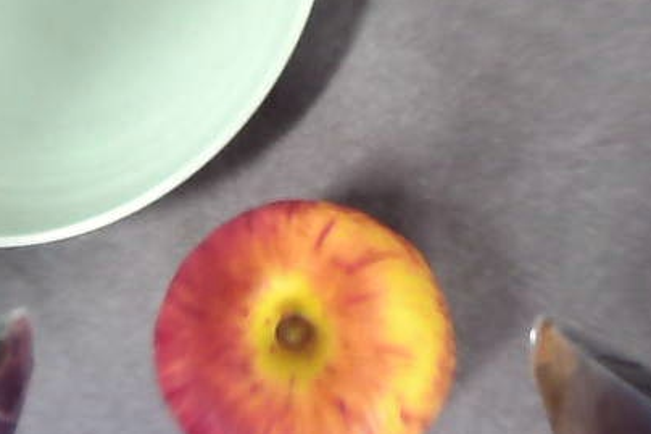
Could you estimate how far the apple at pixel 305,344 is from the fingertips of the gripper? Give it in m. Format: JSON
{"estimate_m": 0.030}
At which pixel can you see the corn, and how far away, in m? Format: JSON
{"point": null, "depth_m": null}
